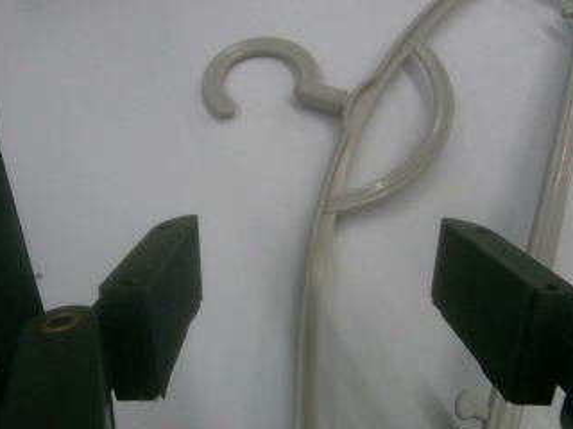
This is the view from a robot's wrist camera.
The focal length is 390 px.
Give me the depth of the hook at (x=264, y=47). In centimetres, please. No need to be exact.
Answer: 23
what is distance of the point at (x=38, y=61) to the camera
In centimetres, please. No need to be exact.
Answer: 23
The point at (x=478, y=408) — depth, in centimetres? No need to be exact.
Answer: 15
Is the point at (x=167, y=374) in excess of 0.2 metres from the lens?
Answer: Nope.
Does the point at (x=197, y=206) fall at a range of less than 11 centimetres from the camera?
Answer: Nope.
